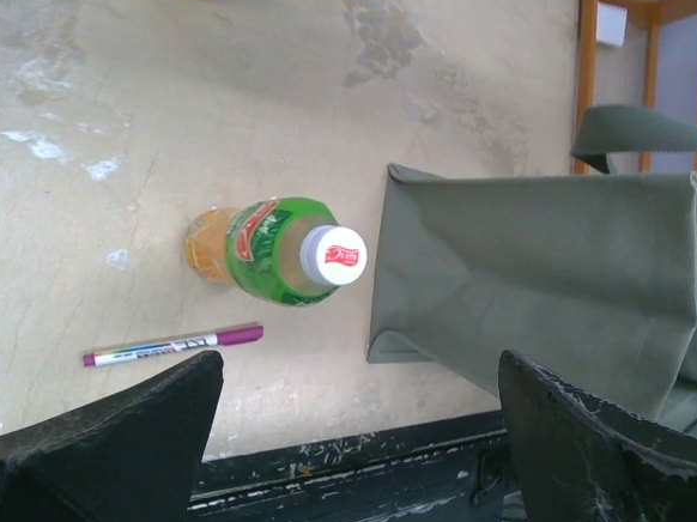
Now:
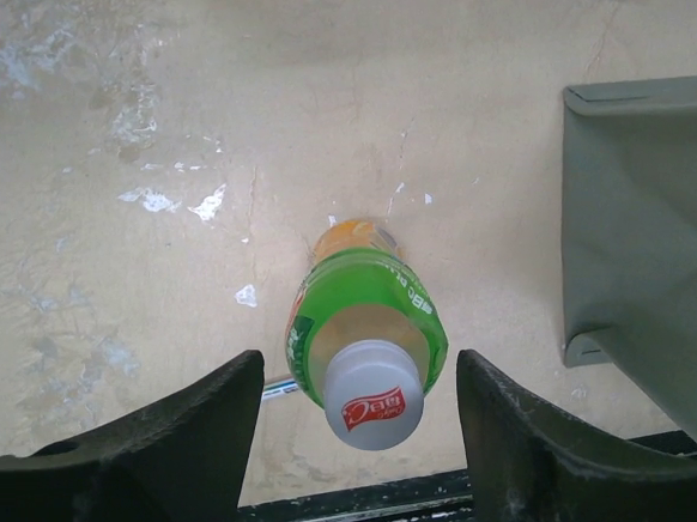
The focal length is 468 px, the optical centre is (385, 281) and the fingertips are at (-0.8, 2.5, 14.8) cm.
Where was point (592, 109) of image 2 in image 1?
[406, 179]
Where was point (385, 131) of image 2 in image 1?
[269, 154]
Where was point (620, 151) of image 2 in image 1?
[420, 209]
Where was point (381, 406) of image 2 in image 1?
[346, 256]
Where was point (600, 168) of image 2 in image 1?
[406, 218]
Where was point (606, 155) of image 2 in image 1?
[411, 210]
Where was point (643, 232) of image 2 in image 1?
[430, 262]
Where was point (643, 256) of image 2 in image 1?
[429, 278]
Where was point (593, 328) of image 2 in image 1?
[392, 329]
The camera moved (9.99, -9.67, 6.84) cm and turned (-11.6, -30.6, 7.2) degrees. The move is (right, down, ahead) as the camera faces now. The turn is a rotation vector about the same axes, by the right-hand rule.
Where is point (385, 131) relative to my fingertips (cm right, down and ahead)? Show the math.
Same point in image 1: (269, 154)
Lens distortion: small
With the camera's turn undone = (269, 154) rotated by (11.6, 30.6, -7.2) degrees = (503, 43)
Disparity in x = 503 - 385 = 118 px
Pixels from centre = 503 - 385 = 118 px
Depth = (focal length * move right - pixels from centre * move ahead) / disparity = (468 * 9.99 - 118 * 6.84) / 118 = (4675.32 - 807.12) / 118 = 3868.2 / 118 = 32.8 cm
Right of the camera = (x - centre x) * depth / focal length = (385 - 385) * 32.8 / 468 = 0.0 cm
Down from the camera = (y - centre y) * depth / focal length = (131 - 281) * 32.8 / 468 = -10.5 cm
Offset = (right, down, depth) - fingertips = (0.0, -10.5, 32.8) - (-0.8, 2.5, 14.8) = (0.8, -13.0, 18.0) cm
Between the fingers? no
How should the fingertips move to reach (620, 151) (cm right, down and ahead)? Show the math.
Same point in image 1: (420, 209)
Lens distortion: small
With the camera's turn undone = (420, 209) rotated by (11.6, 30.6, -7.2) degrees = (703, 54)
Disparity in y = 54 - 151 = -97 px
Pixels from centre = 54 - 281 = -227 px
Depth = (focal length * move down - pixels from centre * move ahead) / disparity = (468 * (-9.67) - (-227) * 6.84) / (-97) = (-4525.56 - (-1552.68)) / (-97) = -2972.88 / (-97) = 30.6 cm
Right of the camera ≈ 15.5 cm
Down from the camera ≈ -8.7 cm
Offset = (right, down, depth) - fingertips = (15.5, -8.7, 30.6) - (-0.8, 2.5, 14.8) = (16.3, -11.2, 15.8) cm
Between the fingers? no
